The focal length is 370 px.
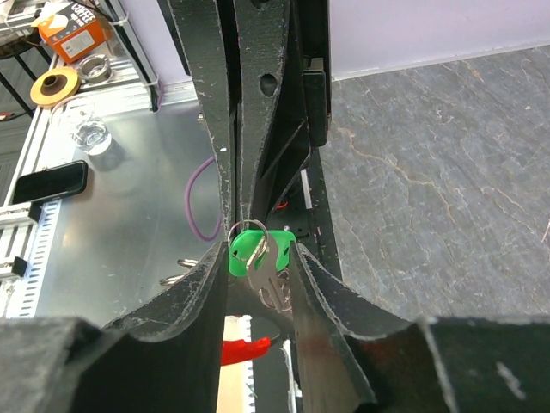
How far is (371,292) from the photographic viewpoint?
53.5 cm

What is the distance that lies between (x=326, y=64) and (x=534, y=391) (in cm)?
17.8

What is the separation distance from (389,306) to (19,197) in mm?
694

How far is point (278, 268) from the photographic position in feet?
0.601

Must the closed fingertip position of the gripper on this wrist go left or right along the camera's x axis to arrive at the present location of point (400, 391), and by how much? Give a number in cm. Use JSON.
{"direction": "right", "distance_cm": 2.0}

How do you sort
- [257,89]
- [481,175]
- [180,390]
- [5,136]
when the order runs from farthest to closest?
[5,136], [481,175], [257,89], [180,390]

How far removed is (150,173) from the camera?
2.283 ft

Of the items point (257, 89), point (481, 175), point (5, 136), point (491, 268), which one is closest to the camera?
point (257, 89)

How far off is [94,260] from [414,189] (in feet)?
1.796

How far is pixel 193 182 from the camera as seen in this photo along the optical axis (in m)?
0.672

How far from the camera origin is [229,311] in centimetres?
54.2

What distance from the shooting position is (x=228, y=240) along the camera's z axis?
16.8cm

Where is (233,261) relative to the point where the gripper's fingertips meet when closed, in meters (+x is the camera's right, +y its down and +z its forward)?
(-0.012, 0.007, 0.017)

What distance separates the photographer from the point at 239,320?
53.7 centimetres

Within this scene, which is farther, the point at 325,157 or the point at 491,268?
the point at 325,157

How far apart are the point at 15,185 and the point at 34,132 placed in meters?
0.149

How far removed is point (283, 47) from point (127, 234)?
1.843 feet

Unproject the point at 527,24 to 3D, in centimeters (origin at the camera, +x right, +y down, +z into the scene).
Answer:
(51.4, -37.1, 76.5)

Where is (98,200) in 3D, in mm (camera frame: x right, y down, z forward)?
(-329, -10, 678)

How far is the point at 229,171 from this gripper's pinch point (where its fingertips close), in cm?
4.0

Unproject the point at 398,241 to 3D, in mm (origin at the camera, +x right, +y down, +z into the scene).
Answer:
(188, 53, 570)

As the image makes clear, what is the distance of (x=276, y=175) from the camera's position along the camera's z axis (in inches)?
7.70

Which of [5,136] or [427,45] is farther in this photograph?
[5,136]

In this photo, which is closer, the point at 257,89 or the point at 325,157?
the point at 257,89

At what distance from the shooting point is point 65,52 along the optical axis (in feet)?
2.878

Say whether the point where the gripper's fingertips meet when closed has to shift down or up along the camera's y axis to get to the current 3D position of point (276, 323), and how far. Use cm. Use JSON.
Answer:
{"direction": "down", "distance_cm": 14.9}

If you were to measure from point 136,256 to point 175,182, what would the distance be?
0.500ft
